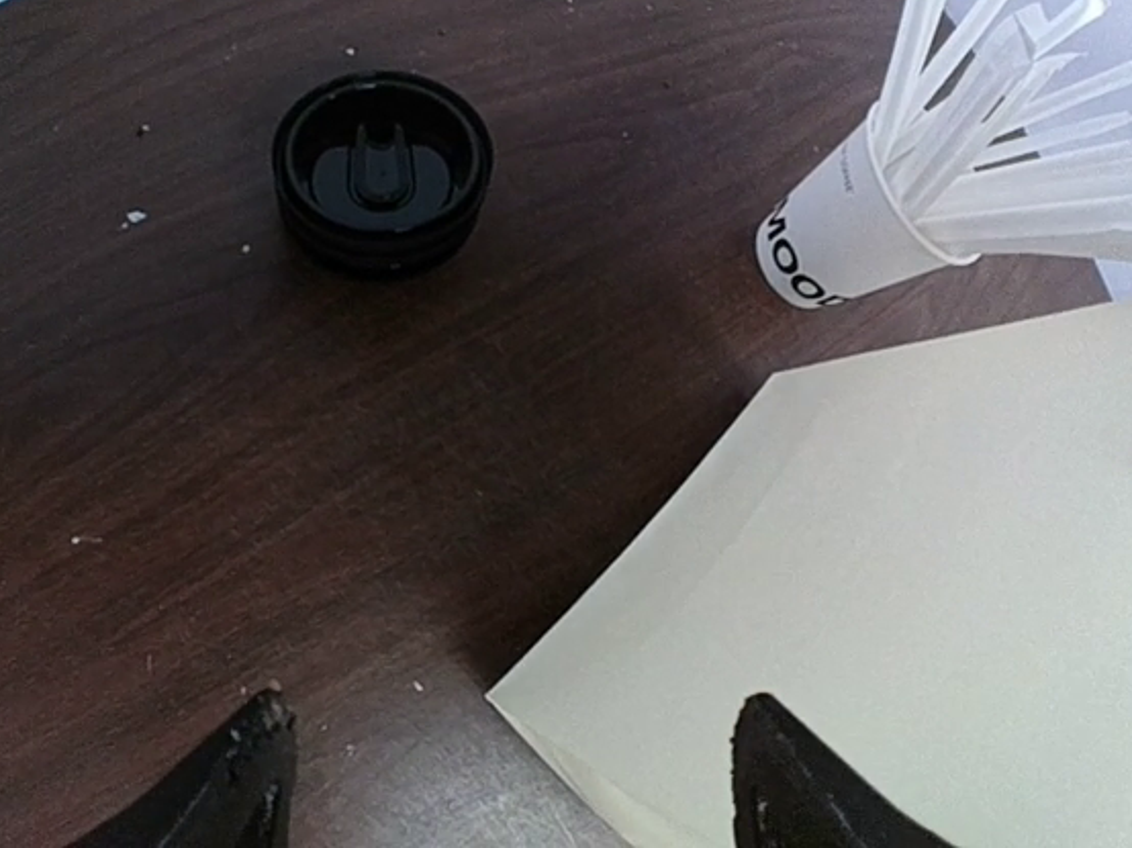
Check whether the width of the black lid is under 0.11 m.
yes
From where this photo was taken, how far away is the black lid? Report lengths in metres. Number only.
0.281
